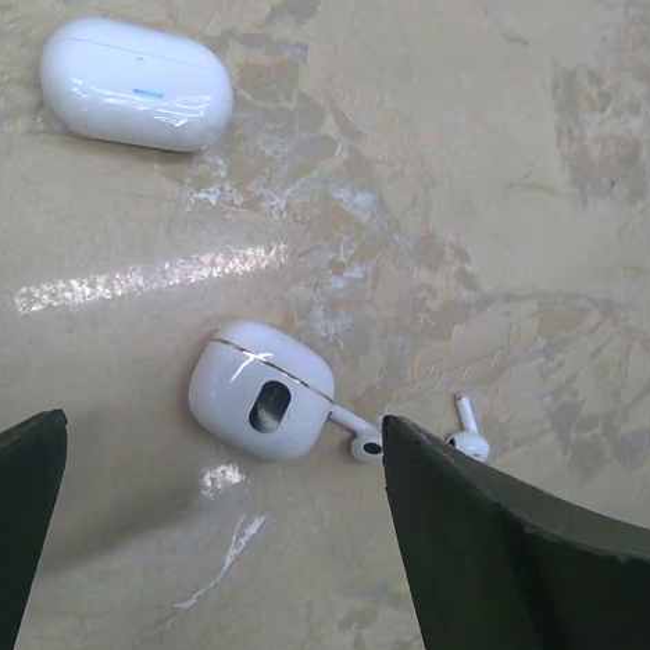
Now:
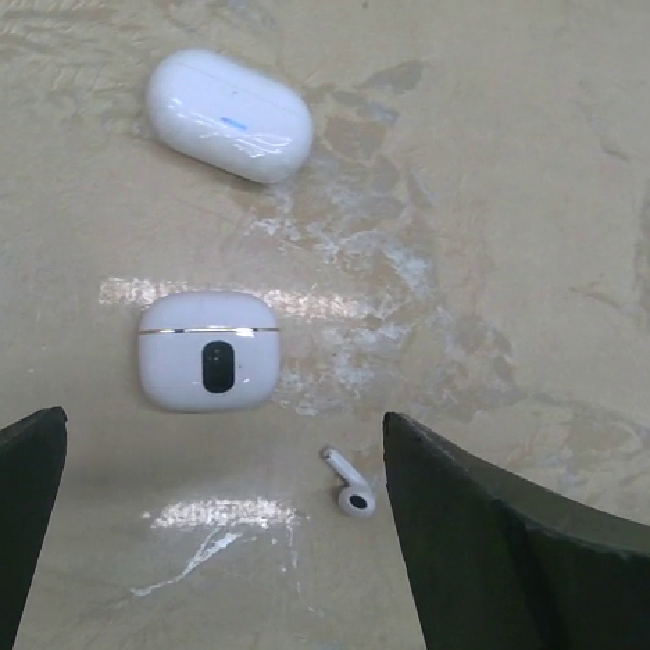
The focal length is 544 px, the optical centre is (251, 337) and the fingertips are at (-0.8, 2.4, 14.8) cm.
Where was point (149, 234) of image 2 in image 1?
[87, 236]
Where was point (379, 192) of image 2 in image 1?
[309, 132]
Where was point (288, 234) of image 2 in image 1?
[231, 198]
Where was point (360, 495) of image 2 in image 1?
[372, 441]
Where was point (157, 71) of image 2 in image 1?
[47, 52]
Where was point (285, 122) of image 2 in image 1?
[201, 80]
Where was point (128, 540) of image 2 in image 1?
[161, 558]
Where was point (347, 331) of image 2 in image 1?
[315, 282]
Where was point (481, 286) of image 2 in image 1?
[428, 204]
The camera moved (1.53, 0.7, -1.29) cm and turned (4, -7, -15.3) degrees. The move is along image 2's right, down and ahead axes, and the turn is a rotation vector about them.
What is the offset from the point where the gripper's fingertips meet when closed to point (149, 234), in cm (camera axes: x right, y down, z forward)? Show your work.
Match in image 1: (87, 236)
Lens distortion: small
With the camera's turn undone = (87, 236) rotated by (-4, 7, 15.3) degrees = (184, 247)
Shift in x = 184 - 149 = 35 px
Pixels from centre = 184 - 251 = -67 px
Depth = (focal length · move right - pixels from centre · move ahead) / shift = (544 · 1.53 - (-67) · (-1.29)) / 35 = (832.32 - 86.43) / 35 = 745.89 / 35 = 21.3 cm
Right of the camera = (x - centre x) · depth / focal length = (149 - 251) · 21.3 / 544 = -4.0 cm
Down from the camera = (y - centre y) · depth / focal length = (234 - 337) · 21.3 / 544 = -4.0 cm
From the fingertips = (right, down, depth) - fingertips = (-4.0, -4.0, 21.3) - (-0.8, 2.4, 14.8) = (-3.2, -6.4, 6.5) cm
Between the fingers? no
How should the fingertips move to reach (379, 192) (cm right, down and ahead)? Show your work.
Match in image 1: (309, 132)
Lens distortion: small
With the camera's turn undone = (309, 132) rotated by (-4, 7, 15.3) degrees = (422, 200)
Shift in x = 422 - 379 = 43 px
Pixels from centre = 422 - 251 = 171 px
Depth = (focal length · move right - pixels from centre · move ahead) / shift = (544 · 1.53 - 171 · (-1.29)) / 43 = (832.32 - (-220.59)) / 43 = 1052.91 / 43 = 24.5 cm
Right of the camera = (x - centre x) · depth / focal length = (379 - 251) · 24.5 / 544 = 5.8 cm
Down from the camera = (y - centre y) · depth / focal length = (192 - 337) · 24.5 / 544 = -6.5 cm
From the fingertips = (right, down, depth) - fingertips = (5.8, -6.5, 24.5) - (-0.8, 2.4, 14.8) = (6.6, -8.9, 9.7) cm
Between the fingers? no
